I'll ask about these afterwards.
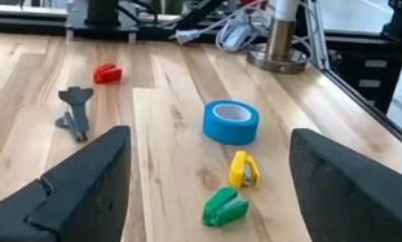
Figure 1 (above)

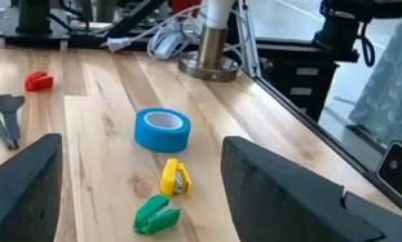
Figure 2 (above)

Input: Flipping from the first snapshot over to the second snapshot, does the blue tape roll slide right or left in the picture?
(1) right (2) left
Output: (2)
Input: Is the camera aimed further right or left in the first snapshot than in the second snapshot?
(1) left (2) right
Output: (1)
